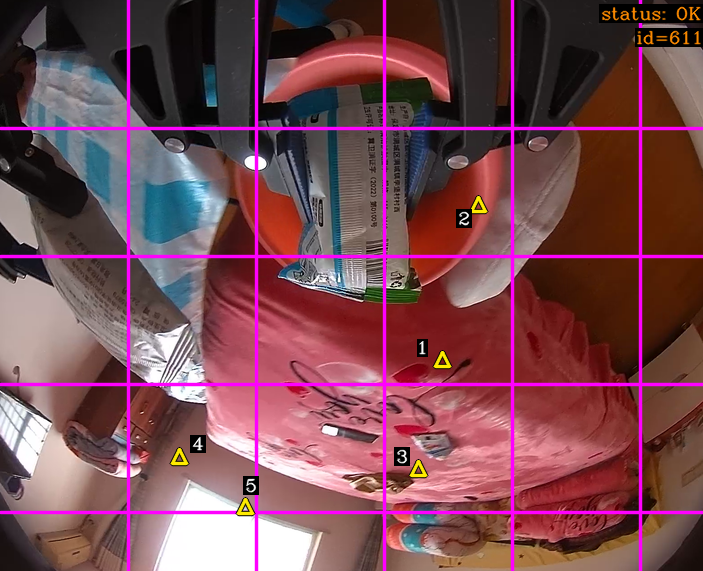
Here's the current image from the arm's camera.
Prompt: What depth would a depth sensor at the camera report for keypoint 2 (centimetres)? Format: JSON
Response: {"estimate_cm": 18}

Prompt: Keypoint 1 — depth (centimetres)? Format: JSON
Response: {"estimate_cm": 37}

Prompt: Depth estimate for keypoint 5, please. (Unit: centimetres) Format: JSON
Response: {"estimate_cm": 186}

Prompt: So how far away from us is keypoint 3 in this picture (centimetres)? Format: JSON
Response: {"estimate_cm": 76}

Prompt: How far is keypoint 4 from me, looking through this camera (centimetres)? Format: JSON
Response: {"estimate_cm": 187}

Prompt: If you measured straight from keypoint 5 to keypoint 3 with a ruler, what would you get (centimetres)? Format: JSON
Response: {"estimate_cm": 224}

